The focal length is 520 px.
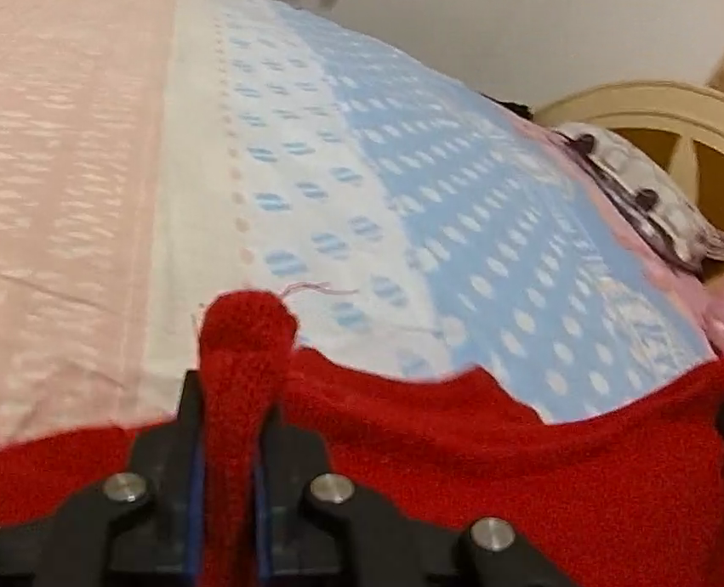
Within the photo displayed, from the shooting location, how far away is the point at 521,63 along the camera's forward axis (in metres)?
2.14

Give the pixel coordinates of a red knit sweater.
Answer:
[543,493]

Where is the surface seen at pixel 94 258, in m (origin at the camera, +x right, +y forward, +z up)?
(-0.142, 0.252, 0.018)

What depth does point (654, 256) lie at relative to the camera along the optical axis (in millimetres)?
1122

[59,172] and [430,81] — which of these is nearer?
[59,172]

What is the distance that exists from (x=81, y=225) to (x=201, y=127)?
192 millimetres

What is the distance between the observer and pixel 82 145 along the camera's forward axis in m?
0.31

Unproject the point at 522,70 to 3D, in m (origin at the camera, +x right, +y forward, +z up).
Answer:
(0.772, 2.127, 0.966)

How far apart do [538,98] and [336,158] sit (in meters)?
1.84

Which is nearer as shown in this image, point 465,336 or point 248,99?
point 465,336

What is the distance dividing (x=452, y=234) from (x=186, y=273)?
0.32 metres

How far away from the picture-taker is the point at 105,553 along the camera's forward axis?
5.8cm

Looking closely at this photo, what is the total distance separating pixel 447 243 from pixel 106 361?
36.9 centimetres

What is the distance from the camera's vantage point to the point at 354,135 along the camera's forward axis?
1.922ft

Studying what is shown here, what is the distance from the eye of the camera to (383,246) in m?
0.44

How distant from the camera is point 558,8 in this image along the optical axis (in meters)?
1.95

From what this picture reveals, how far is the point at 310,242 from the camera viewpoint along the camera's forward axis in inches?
15.11

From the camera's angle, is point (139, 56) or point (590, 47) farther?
point (590, 47)
